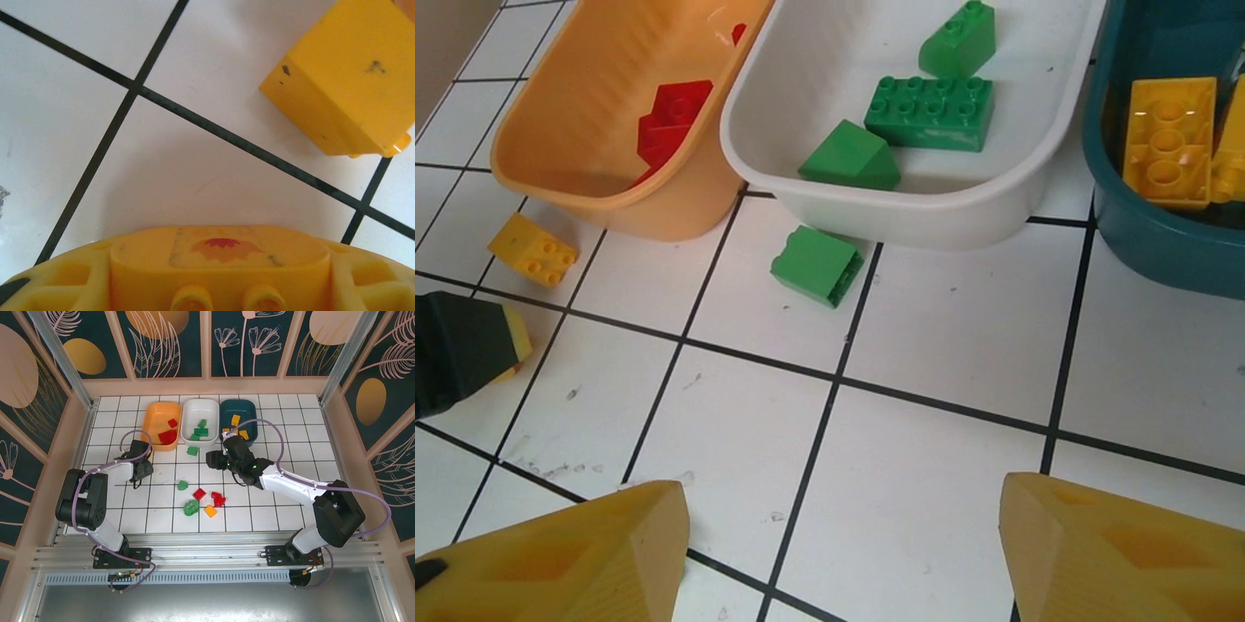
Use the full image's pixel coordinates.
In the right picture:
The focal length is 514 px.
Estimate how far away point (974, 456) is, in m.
0.219
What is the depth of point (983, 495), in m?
0.212
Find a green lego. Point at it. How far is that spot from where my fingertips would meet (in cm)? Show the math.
Where the fingertips would meet: at (840, 505), depth: about 9.3 cm
Green lego: at (819, 265), depth: about 26.5 cm
Forward = object depth - fingertip depth = 26.5 - 9.3 = 17.2 cm
Right of the fingertips: about -0.8 cm
Down from the fingertips: about -6.1 cm
Distance = sqrt(forward^2 + right^2 + down^2) = sqrt(17.2^2 + (-0.8)^2 + (-6.1)^2) = 18.3 cm
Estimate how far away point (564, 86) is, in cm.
34.9
